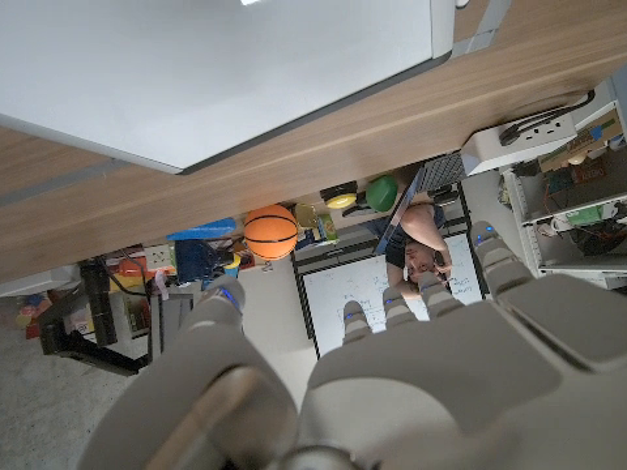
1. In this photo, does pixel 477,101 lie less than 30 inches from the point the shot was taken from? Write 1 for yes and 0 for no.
1
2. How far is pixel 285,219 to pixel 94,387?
43.4 inches
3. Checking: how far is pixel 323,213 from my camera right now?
35.3 inches
